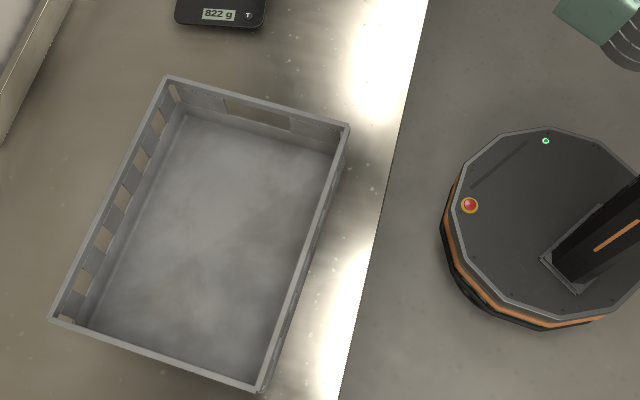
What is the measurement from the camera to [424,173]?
1.942 meters

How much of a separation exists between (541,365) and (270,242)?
3.723ft

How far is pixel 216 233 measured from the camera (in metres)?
0.949

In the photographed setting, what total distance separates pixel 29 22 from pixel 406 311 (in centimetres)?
125.1

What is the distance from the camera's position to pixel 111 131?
3.370 ft

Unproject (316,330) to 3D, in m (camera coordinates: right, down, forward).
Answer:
(-0.005, 0.198, 0.894)

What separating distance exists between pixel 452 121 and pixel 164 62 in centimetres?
118.9

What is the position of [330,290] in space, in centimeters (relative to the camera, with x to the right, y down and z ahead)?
(1.6, 14.1, 91.6)

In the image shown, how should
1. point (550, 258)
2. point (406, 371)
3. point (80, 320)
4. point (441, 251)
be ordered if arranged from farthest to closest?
point (441, 251), point (406, 371), point (550, 258), point (80, 320)

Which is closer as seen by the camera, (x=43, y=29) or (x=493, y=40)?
(x=43, y=29)

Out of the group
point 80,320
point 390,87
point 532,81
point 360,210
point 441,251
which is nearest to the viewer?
point 80,320

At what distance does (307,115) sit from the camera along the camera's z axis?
893 millimetres

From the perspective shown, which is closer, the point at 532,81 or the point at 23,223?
the point at 23,223

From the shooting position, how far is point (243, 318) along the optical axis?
0.898m

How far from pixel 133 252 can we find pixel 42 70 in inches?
15.99

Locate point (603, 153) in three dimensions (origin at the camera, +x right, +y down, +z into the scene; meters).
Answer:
(0.806, -0.132, 1.674)

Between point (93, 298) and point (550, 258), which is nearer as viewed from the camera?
point (93, 298)

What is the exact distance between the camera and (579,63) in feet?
6.829

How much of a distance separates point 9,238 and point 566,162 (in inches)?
55.35

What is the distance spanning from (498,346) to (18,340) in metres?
1.310

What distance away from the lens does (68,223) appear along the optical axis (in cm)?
96.7

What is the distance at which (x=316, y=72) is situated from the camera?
106.1cm

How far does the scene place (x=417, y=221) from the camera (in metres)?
1.882
